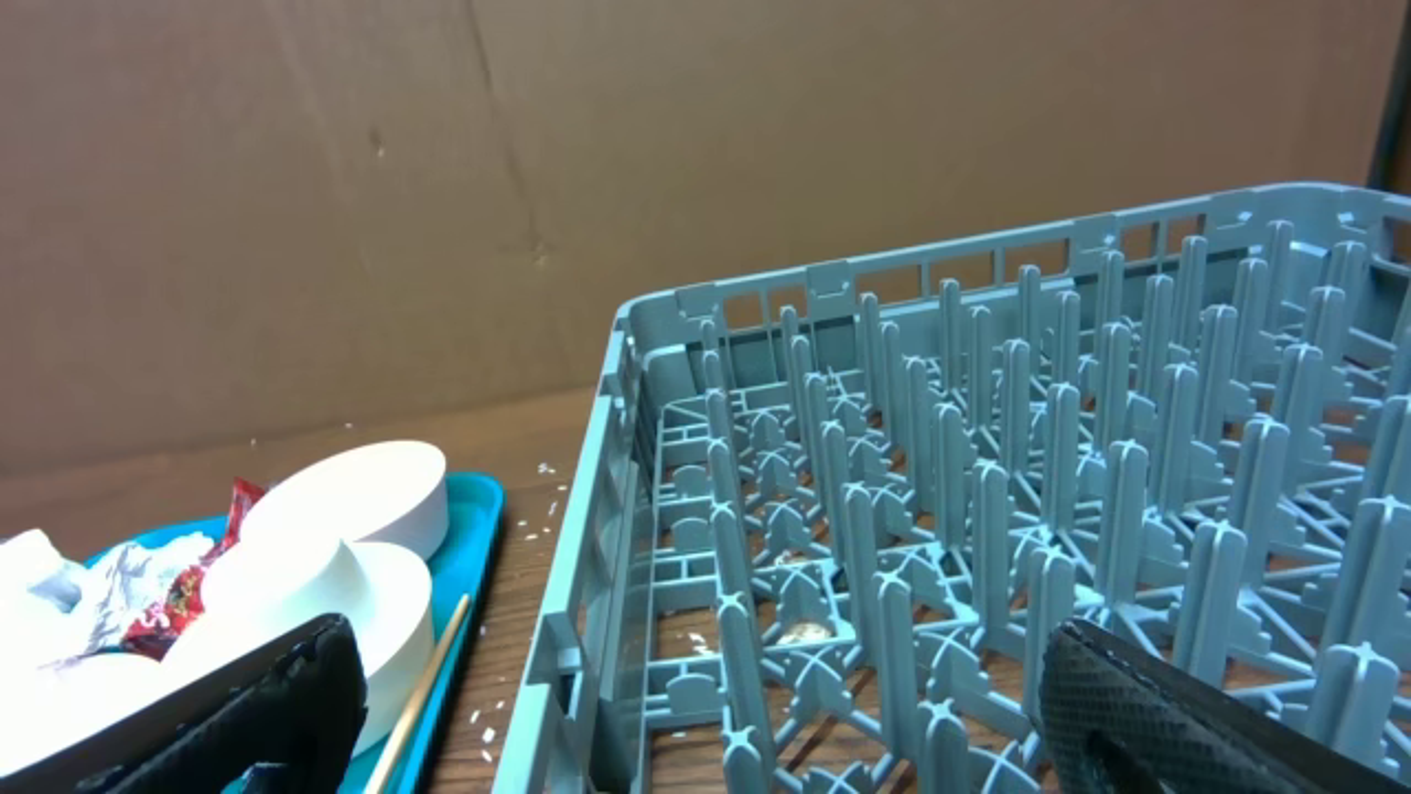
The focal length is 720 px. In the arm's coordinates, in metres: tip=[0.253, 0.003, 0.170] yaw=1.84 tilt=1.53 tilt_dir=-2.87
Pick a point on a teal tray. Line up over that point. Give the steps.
Teal tray: at (464, 559)
Where the gripper would land: below the image
Offset right in the image ≈ -0.175 m
Offset up in the image ≈ 0.266 m
Image right, in the arm's axes = (cos(yaw), sin(yaw)) = (cos(1.84), sin(1.84)) = (-0.266, 0.964)
Image up, in the arm's axes = (-sin(yaw), cos(yaw)) = (-0.964, -0.266)
Move = offset right * image right + offset up * image up = -0.175 * (-0.266, 0.964) + 0.266 * (-0.964, -0.266) = (-0.210, -0.239) m
New position = tip + move = (0.253, 0.003) + (-0.210, -0.239) = (0.043, -0.236) m
Length of the move = sqrt((-0.210)^2 + (-0.239)^2) = 0.318 m
Already lined up (within 0.02 m)? 0.318 >= 0.02, so no
